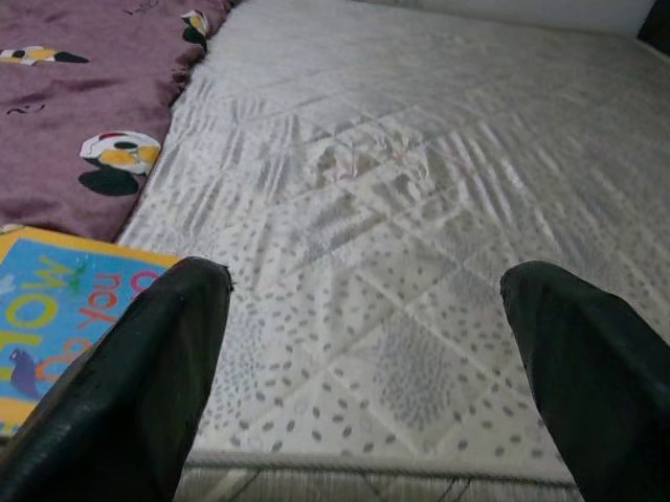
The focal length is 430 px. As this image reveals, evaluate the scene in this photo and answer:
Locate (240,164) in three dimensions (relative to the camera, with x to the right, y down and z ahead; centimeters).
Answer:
(-12.3, -10.6, 53.8)

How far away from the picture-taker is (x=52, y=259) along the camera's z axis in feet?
1.144

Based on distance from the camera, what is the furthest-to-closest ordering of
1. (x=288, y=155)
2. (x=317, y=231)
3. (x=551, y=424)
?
1. (x=288, y=155)
2. (x=317, y=231)
3. (x=551, y=424)

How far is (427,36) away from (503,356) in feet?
3.156

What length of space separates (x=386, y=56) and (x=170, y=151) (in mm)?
570

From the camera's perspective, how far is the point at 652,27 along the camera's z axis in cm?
125.8

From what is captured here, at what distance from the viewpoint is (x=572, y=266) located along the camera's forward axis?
469 mm

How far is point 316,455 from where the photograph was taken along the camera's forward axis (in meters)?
0.287

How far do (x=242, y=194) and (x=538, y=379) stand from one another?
17.42 inches

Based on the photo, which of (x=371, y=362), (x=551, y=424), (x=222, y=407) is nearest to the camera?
(x=551, y=424)

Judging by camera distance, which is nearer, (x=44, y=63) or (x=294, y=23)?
(x=44, y=63)

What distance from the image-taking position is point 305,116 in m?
0.659

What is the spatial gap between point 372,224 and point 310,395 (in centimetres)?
21.9

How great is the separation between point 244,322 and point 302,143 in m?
0.315

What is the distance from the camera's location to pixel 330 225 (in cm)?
47.0

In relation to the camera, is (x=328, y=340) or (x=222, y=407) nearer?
(x=222, y=407)

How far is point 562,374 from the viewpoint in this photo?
80mm

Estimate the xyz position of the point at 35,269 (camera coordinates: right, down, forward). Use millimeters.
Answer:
(-241, 17, 338)

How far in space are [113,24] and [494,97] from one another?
2.395ft

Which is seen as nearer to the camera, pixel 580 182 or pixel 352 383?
pixel 352 383

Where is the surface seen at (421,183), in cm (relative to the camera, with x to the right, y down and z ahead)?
(10.9, -8.4, 55.5)

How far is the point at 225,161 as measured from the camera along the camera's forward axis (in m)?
0.541

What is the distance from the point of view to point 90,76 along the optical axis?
59.3cm
